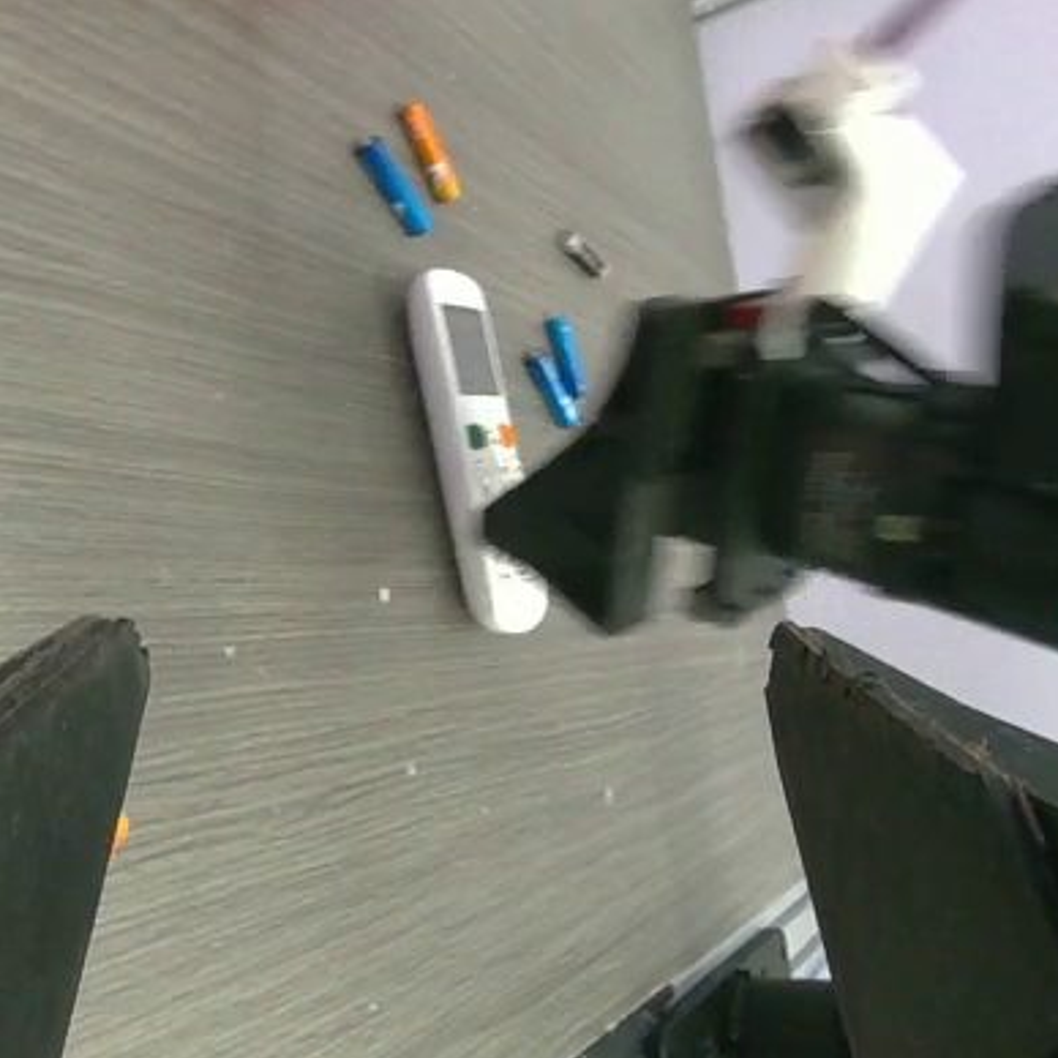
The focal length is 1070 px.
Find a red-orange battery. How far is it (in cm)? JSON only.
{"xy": [418, 129], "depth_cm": 44.6}
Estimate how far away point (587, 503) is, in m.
0.330
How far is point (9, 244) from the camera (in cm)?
27.0
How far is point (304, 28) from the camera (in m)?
0.398
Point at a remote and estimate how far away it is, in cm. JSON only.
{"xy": [456, 355], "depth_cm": 41.3}
